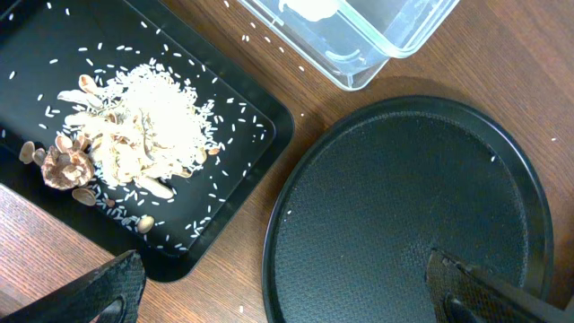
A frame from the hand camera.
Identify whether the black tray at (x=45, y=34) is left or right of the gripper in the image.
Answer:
left
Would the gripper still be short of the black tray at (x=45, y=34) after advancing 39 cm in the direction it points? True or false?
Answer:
false
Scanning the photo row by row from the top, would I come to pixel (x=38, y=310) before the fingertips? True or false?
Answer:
false
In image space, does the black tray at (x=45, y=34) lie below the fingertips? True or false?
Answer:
false
